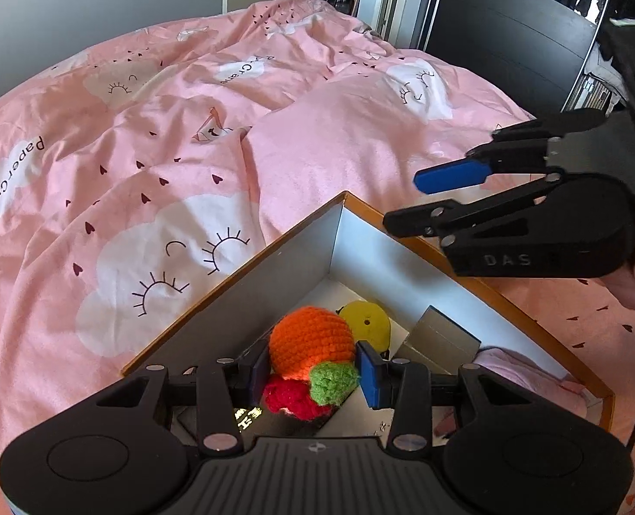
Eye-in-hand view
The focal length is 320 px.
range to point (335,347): 12.5 cm
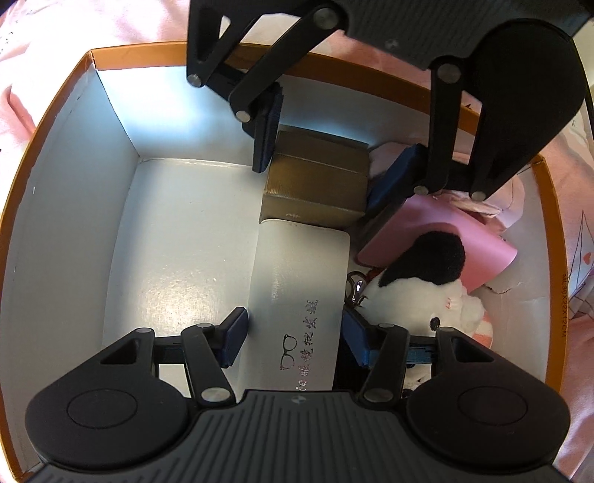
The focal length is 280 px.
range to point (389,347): 8.2 cm
